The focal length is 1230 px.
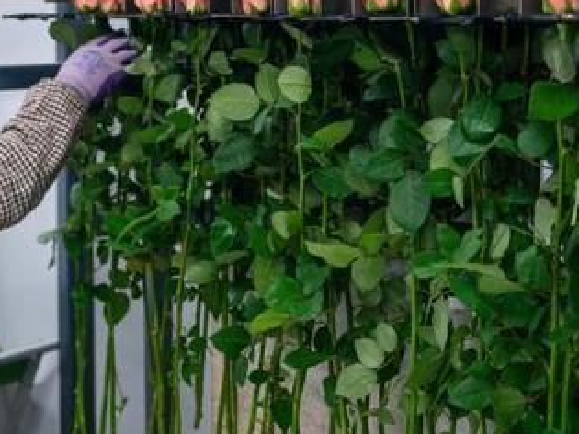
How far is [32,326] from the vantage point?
123 inches

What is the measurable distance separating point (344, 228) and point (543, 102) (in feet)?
1.39

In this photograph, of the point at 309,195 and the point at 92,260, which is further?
the point at 92,260

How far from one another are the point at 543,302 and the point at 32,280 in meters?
2.03

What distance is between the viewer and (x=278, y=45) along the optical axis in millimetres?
1681

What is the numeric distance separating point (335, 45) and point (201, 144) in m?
0.31

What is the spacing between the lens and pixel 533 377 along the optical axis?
1.31 meters

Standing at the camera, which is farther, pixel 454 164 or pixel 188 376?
pixel 188 376

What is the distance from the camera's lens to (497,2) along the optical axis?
1.25m

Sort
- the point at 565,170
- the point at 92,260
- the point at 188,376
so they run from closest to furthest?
the point at 565,170
the point at 188,376
the point at 92,260

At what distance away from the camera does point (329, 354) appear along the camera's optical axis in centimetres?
155

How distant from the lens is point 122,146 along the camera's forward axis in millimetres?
1942

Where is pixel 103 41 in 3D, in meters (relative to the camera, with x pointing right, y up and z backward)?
(-0.29, 0.27, -1.87)

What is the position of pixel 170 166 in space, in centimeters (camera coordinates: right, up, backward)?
(-18, 7, -179)

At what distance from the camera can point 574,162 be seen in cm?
121

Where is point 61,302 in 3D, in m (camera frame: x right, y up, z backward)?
(-0.49, -0.19, -2.65)

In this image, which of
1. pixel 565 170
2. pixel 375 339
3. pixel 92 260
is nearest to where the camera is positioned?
pixel 565 170

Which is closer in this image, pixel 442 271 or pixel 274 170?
pixel 442 271

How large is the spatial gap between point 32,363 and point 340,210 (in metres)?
1.55

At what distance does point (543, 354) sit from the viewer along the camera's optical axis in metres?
1.29

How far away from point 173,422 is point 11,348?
136cm

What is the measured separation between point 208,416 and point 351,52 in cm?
141

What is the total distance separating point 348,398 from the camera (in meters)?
1.60
